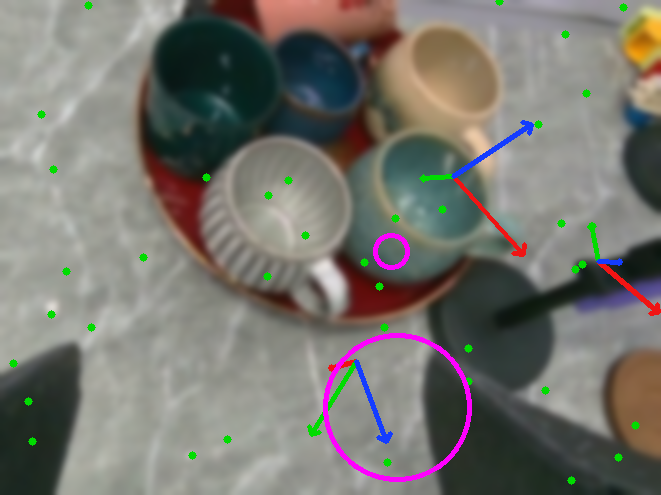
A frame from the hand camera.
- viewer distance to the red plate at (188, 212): 437 mm
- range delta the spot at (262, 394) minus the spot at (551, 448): 333 mm
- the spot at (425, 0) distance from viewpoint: 648 mm
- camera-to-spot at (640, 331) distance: 583 mm
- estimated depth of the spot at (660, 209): 652 mm
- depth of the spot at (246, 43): 424 mm
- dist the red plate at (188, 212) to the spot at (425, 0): 370 mm
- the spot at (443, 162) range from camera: 465 mm
